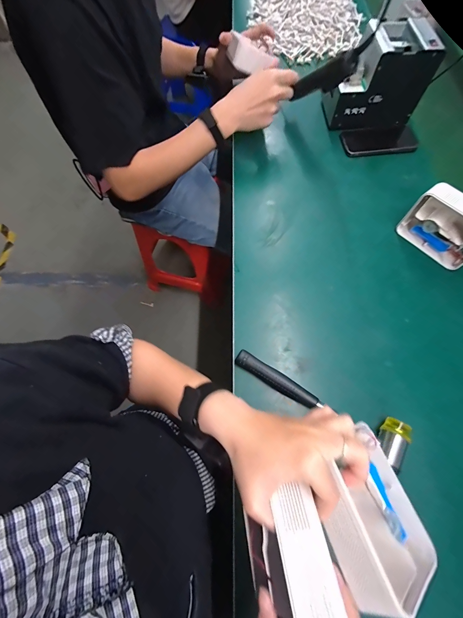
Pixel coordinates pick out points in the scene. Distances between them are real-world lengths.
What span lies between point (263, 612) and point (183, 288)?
105.3 cm

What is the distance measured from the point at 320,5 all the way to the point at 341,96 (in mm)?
578

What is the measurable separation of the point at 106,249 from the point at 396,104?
1275mm

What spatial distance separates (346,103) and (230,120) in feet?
0.913

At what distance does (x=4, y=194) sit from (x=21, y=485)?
6.265 feet

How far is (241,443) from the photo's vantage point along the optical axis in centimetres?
24.7

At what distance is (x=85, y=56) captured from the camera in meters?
0.419

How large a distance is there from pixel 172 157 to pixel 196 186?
0.772 ft

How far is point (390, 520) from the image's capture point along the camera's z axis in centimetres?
24.4

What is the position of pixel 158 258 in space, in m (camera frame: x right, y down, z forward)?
(-0.390, -0.272, 1.393)

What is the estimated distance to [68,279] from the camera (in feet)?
4.269

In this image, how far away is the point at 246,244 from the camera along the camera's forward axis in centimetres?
74.0

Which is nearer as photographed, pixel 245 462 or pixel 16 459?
pixel 16 459

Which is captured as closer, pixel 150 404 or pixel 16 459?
pixel 16 459

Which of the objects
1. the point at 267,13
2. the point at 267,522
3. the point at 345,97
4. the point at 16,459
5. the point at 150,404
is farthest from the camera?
the point at 267,13

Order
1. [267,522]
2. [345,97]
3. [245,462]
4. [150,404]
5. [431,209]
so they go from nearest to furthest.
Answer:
1. [267,522]
2. [245,462]
3. [150,404]
4. [431,209]
5. [345,97]

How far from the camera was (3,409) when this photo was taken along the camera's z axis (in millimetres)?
145

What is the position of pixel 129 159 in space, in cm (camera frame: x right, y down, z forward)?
(-20.4, -29.9, 51.9)

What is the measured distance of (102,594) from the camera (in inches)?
5.25

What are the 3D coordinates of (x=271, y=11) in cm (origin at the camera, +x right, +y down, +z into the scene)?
(13.1, -96.6, 84.6)

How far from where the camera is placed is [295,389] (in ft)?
1.261

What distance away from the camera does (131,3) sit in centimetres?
48.0

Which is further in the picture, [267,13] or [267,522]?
[267,13]
